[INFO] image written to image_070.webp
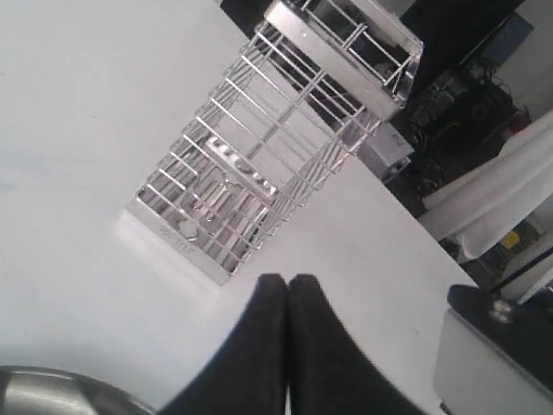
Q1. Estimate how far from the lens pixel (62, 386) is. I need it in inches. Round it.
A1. 12

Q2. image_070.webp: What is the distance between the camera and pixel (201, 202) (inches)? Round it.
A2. 18

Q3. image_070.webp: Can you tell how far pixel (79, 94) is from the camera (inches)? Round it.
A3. 19

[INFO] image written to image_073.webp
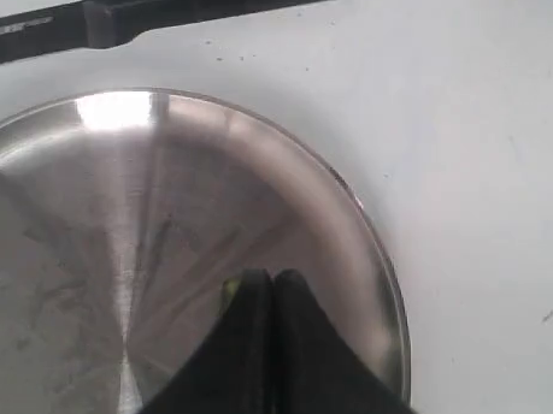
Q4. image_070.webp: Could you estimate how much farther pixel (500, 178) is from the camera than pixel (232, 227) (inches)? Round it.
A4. 64

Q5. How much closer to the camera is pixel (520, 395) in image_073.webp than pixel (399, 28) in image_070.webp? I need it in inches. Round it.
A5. 6

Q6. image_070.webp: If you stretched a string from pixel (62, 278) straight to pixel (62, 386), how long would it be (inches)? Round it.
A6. 3

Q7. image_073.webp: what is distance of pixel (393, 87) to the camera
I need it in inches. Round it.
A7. 13

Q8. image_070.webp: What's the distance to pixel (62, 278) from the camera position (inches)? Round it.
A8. 14

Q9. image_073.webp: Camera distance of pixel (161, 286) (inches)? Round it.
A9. 11

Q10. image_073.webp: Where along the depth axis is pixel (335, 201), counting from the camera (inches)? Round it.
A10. 12

